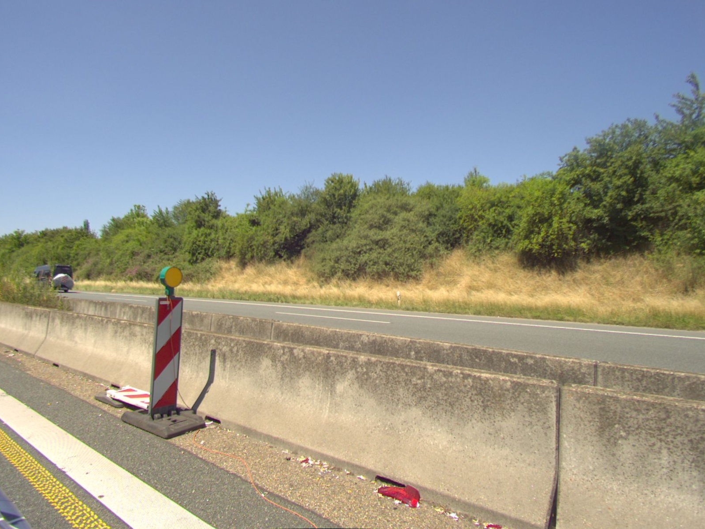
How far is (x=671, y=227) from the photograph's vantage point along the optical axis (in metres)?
22.8

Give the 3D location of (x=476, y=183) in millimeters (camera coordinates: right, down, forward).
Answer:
(8696, -5575, 31548)

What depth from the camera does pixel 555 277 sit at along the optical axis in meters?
23.9

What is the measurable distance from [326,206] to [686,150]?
23987mm

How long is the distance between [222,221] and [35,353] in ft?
134

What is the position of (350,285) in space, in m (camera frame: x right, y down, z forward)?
(-0.19, 1.43, 30.43)

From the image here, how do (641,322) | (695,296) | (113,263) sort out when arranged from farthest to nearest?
(113,263), (695,296), (641,322)

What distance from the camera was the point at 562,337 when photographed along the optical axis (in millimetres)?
12423

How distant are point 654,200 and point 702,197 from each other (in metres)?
1.99

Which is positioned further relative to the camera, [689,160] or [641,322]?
[689,160]

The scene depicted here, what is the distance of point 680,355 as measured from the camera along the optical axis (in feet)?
31.2

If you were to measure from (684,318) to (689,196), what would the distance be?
9.31 metres

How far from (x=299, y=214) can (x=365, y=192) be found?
22.0ft

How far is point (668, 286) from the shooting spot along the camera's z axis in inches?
803

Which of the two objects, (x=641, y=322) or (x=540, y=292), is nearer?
(x=641, y=322)

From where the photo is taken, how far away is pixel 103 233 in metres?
66.8

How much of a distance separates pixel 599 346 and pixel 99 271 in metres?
62.0

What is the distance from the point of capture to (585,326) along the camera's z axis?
16839 mm

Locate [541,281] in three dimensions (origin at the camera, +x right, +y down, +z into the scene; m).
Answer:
(10.12, 0.88, 24.19)

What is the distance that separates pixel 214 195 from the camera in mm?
51306

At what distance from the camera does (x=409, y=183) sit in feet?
119

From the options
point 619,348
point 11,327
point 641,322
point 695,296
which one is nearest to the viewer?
point 11,327
